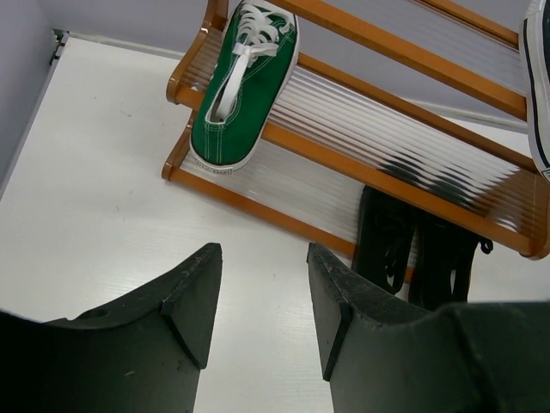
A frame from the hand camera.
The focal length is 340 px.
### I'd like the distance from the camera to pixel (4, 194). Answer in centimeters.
Roughly 46.0 cm.

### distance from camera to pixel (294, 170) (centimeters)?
55.7 cm or so.

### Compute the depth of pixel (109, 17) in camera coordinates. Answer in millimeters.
It's 550 mm away.

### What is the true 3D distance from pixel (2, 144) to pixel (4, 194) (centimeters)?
I get 7.9 cm.

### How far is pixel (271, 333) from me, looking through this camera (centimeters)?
Somewhere near 46.4 cm.

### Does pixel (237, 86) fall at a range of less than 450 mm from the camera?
yes

